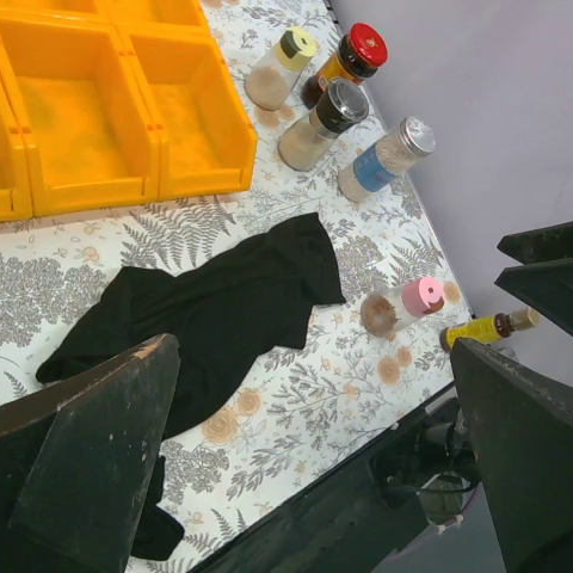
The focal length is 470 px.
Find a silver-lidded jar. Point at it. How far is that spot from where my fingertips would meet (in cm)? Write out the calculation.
Where the fingertips would meet: at (314, 347), depth ≈ 14.9 cm
Silver-lidded jar: at (387, 159), depth ≈ 64.0 cm
Forward = object depth − fingertip depth = 64.0 − 14.9 = 49.1 cm
Right of the fingertips ≈ 9.5 cm
Down from the fingertips ≈ -19.8 cm
Distance = √(forward² + right² + down²) = √(49.1² + 9.5² + (-19.8)²) = 53.8 cm
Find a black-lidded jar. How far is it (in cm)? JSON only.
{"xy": [322, 124], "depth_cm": 60.3}
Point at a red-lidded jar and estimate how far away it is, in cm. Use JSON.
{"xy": [346, 66], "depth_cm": 65.5}
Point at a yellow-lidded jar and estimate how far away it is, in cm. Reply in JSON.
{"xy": [281, 69], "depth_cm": 62.0}
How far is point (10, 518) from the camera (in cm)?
7.1
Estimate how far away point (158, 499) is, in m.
0.42
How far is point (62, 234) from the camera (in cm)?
46.6
